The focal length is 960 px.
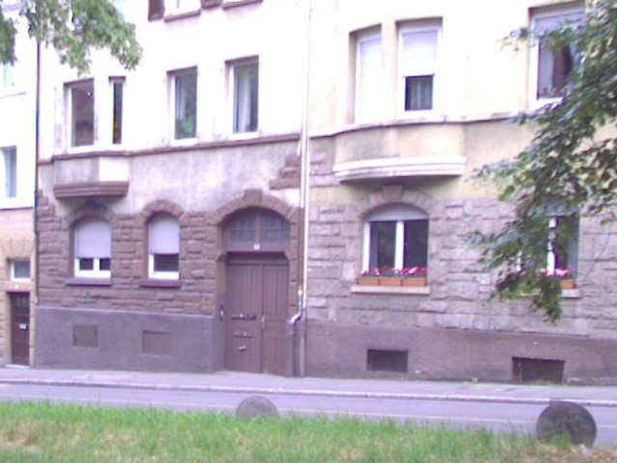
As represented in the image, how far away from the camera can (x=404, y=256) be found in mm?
20400

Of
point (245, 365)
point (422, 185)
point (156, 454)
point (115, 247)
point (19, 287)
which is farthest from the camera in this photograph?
point (19, 287)

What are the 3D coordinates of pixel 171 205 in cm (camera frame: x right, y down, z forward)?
(-338, -63, 2353)

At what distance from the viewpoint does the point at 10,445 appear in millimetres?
8969

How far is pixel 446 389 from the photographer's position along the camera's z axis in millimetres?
19068

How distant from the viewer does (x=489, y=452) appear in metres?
7.84

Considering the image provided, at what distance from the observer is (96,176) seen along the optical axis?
2442 cm

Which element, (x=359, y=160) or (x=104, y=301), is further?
(x=104, y=301)

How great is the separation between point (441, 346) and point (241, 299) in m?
5.41

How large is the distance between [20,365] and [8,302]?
71.4 inches

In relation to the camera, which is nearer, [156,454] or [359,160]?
[156,454]

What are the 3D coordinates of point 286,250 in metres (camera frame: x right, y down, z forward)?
(-0.54, 0.42, 21.95)

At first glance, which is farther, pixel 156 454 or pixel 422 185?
pixel 422 185

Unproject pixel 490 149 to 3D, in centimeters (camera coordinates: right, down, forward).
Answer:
(336, -148, 1925)

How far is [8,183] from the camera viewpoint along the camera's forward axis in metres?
27.7

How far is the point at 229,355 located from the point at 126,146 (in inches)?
233

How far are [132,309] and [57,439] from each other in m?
15.0

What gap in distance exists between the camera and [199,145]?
2313cm

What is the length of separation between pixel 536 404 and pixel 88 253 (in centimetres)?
1368

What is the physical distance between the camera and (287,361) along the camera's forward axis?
21.7 m

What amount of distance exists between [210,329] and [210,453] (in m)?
14.8

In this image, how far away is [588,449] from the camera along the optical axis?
844 cm

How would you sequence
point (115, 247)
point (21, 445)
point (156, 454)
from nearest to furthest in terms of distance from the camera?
point (156, 454) → point (21, 445) → point (115, 247)
